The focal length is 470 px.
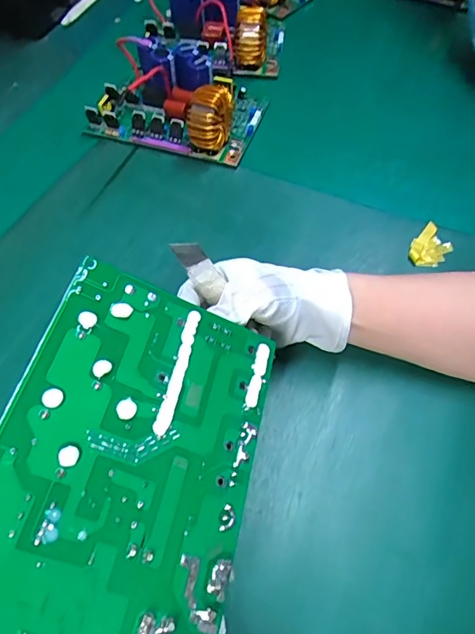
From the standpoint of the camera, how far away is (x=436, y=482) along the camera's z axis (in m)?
0.356

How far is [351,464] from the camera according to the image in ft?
1.187

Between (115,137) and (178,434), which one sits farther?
(115,137)

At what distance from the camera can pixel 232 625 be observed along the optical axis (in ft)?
1.009

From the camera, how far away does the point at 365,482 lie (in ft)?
1.168

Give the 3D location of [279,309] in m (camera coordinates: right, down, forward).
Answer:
(0.030, -0.005, 0.340)

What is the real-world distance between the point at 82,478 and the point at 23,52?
25.45 inches

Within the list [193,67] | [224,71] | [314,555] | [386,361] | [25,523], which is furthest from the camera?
[224,71]

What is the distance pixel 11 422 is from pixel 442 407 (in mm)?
320

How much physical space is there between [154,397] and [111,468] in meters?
0.045

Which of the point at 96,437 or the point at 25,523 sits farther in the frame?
the point at 96,437

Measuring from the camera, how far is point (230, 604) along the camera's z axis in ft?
1.034

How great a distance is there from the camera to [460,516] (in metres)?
0.343

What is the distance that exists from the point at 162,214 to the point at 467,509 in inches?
15.26

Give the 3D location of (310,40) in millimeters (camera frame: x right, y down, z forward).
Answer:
(126, -479, 813)

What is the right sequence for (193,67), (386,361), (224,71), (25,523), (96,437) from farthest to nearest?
(224,71), (193,67), (386,361), (96,437), (25,523)

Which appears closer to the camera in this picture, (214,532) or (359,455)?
(214,532)

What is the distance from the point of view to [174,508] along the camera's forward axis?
0.820 ft

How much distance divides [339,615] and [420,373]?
0.629ft

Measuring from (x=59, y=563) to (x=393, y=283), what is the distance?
0.294 m

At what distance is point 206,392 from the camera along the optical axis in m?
0.285

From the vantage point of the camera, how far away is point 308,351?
40.2 centimetres

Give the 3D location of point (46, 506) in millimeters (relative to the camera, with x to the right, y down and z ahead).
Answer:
(-91, 91, 224)
